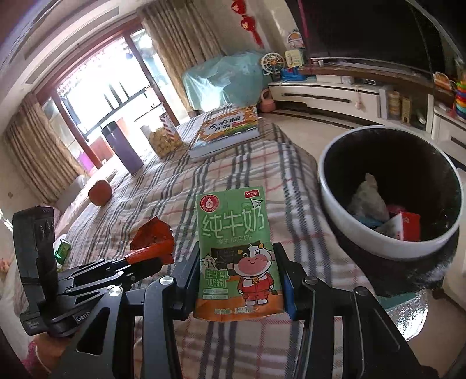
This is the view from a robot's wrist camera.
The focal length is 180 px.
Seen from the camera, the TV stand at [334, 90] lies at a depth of 101.7 centimeters.
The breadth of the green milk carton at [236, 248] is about 4.1 centimeters.
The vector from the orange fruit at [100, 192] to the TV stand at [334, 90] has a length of 153.4 centimeters.
